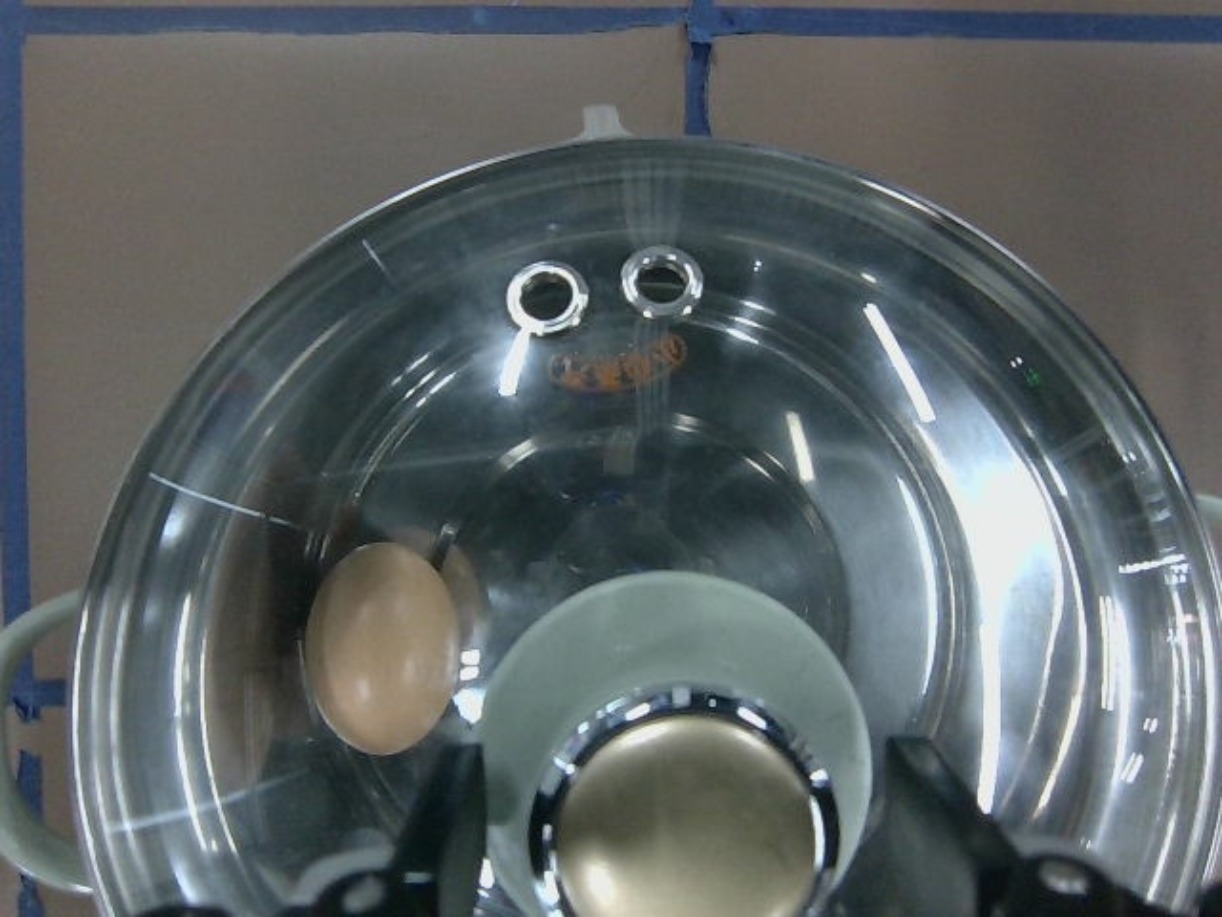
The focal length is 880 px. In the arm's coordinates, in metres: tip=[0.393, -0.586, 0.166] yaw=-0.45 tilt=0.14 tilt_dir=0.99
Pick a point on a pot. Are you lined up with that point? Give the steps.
Pot: at (766, 476)
Going straight down, the gripper lands at: (682, 784)
Offset right in the picture ~ 0.037 m
Offset up in the picture ~ 0.057 m
Picture right, in the arm's axes = (cos(yaw), sin(yaw)) = (cos(-0.45), sin(-0.45)) = (0.900, -0.435)
Picture up, in the arm's axes = (-sin(yaw), cos(yaw)) = (0.435, 0.900)
Move = offset right * picture right + offset up * picture up = 0.037 * (0.900, -0.435) + 0.057 * (0.435, 0.900) = (0.058, 0.035) m
Target = tip + move = (0.393, -0.586) + (0.058, 0.035) = (0.451, -0.551) m
Length of the move = sqrt(0.058**2 + 0.035**2) = 0.068 m
Lined up (within 0.02 m)? 0.068 >= 0.02, so no
